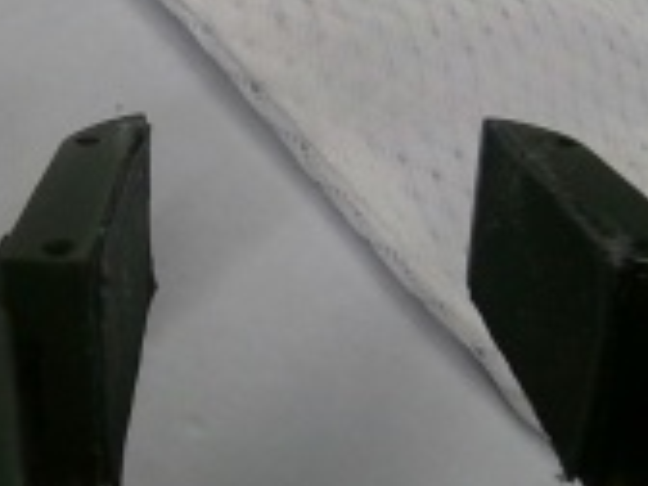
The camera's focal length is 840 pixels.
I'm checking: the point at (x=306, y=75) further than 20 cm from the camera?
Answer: no
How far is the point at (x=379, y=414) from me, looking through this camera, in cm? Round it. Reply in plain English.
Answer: The camera's distance to the point at (x=379, y=414) comes out to 14 cm.
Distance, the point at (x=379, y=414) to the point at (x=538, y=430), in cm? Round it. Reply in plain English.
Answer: A straight line from the point at (x=379, y=414) to the point at (x=538, y=430) would be 3 cm long.
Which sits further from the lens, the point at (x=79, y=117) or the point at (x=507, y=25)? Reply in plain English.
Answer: Depth comparison of the point at (x=507, y=25) and the point at (x=79, y=117): the farther is the point at (x=507, y=25).
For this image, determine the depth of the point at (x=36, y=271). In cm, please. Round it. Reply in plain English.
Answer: The point at (x=36, y=271) sits 7 cm from the camera.
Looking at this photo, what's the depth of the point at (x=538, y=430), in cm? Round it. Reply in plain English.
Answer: Seen from the camera, the point at (x=538, y=430) lies at a depth of 15 cm.
